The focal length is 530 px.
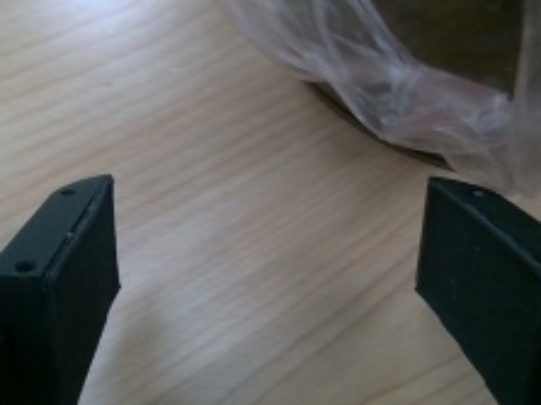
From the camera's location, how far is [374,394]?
4.50 inches

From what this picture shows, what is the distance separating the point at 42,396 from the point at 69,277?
16 mm

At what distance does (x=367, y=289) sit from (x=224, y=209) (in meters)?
0.04

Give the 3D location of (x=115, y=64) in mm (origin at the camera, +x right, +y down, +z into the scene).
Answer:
(-47, -42, 155)

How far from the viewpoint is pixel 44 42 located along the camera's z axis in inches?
6.23

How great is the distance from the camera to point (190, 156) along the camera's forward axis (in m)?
0.14

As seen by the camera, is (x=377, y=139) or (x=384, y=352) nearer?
(x=384, y=352)

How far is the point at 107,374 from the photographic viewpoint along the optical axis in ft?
0.37

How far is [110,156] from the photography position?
139 mm

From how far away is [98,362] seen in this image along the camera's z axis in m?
0.11

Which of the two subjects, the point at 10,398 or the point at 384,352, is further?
the point at 384,352

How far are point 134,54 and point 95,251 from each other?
0.301ft

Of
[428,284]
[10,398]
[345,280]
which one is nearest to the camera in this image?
[10,398]

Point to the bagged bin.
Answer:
[486, 37]

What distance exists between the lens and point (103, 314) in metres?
0.09

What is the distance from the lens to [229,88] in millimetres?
153

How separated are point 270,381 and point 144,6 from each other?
0.12 meters

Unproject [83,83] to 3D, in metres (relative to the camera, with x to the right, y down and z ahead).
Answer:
(-0.056, -0.035, 0.151)
